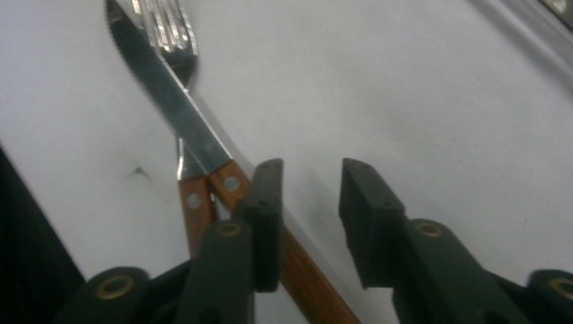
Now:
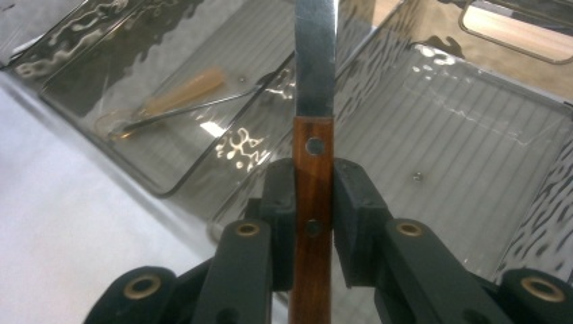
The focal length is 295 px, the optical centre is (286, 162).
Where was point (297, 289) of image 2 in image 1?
on the gripper
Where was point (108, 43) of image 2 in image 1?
out of view
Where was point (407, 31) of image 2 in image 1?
out of view
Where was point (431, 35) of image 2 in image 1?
out of view
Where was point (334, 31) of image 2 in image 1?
moved
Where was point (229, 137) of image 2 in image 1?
out of view
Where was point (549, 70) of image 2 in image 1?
out of view
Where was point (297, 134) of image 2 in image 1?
moved
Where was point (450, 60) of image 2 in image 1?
out of view
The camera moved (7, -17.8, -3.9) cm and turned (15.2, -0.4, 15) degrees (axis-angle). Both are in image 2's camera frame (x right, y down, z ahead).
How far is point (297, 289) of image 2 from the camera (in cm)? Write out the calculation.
Same point in image 1: it moves with the camera, so can't triangulate
Estimated depth ≈ 8.7 cm
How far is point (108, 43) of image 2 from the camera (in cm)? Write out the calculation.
Same point in image 1: out of view, so can't triangulate
Estimated depth ≈ 24.6 cm
